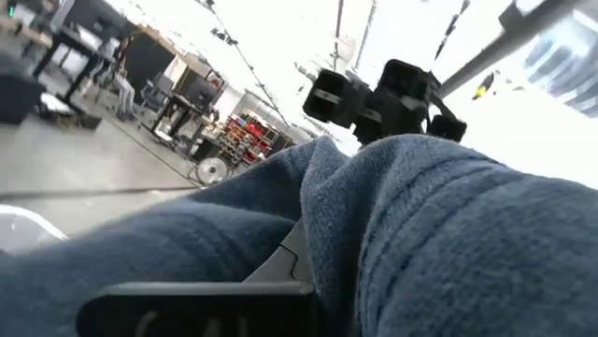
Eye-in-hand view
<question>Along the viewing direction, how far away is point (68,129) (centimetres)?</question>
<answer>Measured from the camera, point (68,129) is 358.4 centimetres away.</answer>
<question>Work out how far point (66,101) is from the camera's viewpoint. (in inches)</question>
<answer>Point (66,101) lies at roughly 156.1 inches from the camera.</answer>
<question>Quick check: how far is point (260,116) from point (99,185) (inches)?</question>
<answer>Between point (260,116) and point (99,185), the distance is 120.4 inches.</answer>
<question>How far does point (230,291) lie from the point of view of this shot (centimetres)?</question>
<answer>Point (230,291) sits 3.4 centimetres from the camera.</answer>
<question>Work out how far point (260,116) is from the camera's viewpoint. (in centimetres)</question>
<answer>Point (260,116) is at a depth of 545.0 centimetres.</answer>
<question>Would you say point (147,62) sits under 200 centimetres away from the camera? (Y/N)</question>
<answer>N</answer>
